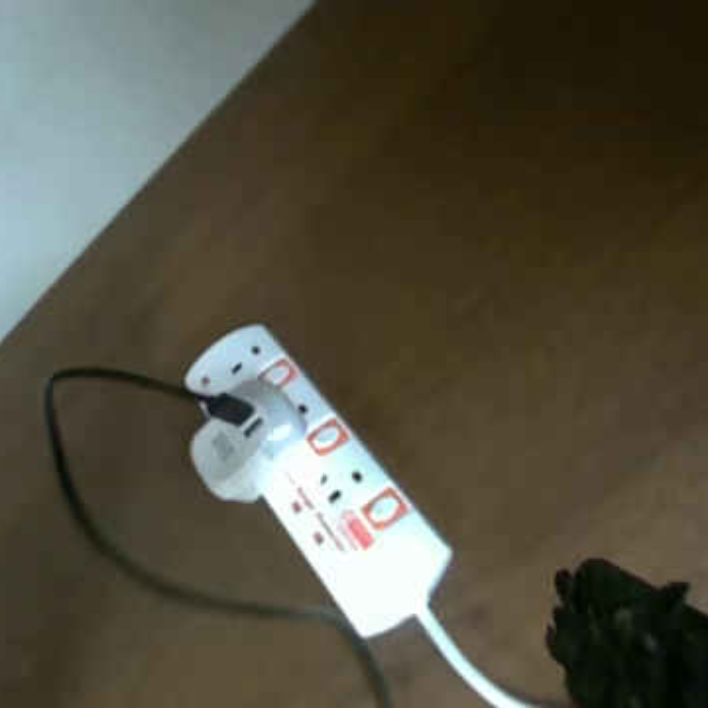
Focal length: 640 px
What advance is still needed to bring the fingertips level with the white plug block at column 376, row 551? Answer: About 19.7 cm along the axis.
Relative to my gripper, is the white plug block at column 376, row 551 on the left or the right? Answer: Right, judging by the image.
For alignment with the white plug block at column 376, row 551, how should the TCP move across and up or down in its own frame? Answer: It's 5.7 cm right and 17.0 cm down.
